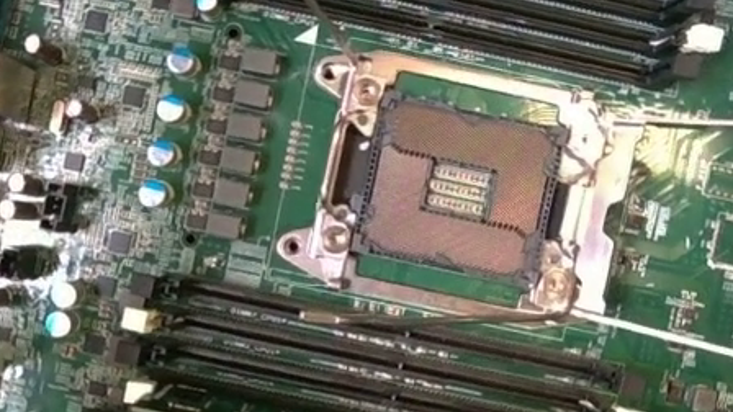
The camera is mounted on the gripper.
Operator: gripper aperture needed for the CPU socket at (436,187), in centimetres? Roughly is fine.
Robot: Something like 9 cm.
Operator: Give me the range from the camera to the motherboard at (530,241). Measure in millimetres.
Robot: About 202 mm from the camera.
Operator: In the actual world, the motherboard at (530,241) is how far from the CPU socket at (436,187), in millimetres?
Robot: It's about 34 mm.
